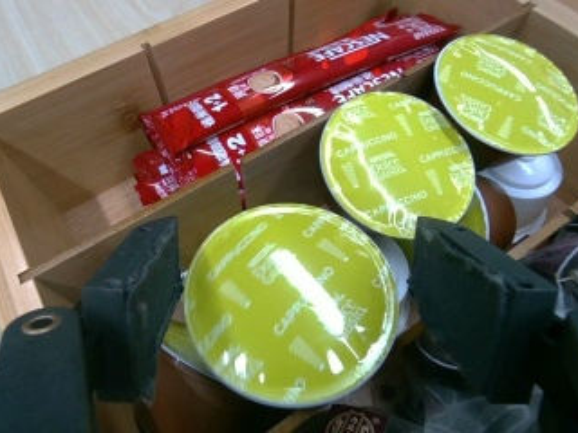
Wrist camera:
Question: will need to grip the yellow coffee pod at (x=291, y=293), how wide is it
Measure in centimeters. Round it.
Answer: 4 centimeters.

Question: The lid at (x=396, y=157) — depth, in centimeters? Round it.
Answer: 13 centimeters.

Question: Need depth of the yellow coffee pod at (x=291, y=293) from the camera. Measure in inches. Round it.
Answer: 3 inches.

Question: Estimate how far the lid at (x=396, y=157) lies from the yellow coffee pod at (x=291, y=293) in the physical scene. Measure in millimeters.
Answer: 69 millimeters.

